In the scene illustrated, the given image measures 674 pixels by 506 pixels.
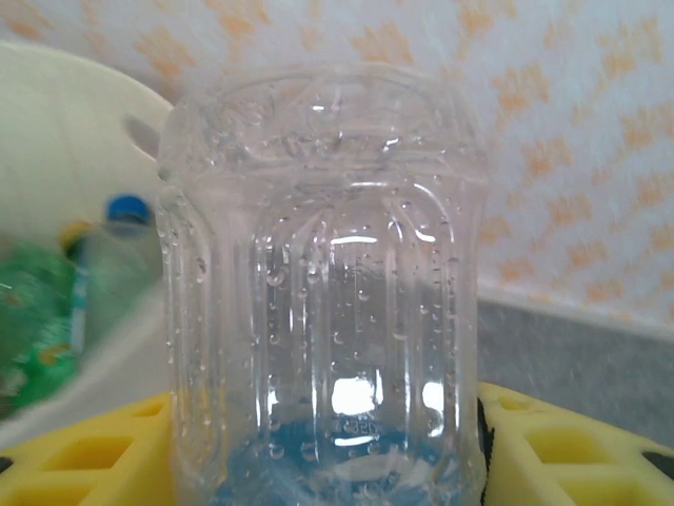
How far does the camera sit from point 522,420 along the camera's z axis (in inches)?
2.85

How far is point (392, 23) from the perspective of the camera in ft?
1.24

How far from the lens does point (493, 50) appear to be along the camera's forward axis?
0.38 meters

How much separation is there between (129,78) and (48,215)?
6.48 inches

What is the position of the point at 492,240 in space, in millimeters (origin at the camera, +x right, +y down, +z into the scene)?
(222, -18, 571)

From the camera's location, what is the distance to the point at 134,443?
70mm

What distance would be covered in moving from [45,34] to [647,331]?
89.1 cm

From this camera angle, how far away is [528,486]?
60mm

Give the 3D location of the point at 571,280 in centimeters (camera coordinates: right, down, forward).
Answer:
(35.7, 4.0, 61.4)

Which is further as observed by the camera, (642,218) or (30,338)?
(642,218)

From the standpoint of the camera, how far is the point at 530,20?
1.184 ft

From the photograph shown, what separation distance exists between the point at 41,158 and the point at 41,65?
7.6 centimetres

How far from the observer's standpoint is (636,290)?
611 mm

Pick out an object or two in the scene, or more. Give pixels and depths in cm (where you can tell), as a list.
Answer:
- clear bottle [328,296]
- green bottle [32,337]: 26.3 cm

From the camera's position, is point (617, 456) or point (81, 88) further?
point (81, 88)

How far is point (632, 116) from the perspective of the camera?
415 millimetres

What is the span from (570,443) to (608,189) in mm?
516

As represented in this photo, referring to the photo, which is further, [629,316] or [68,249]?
[629,316]
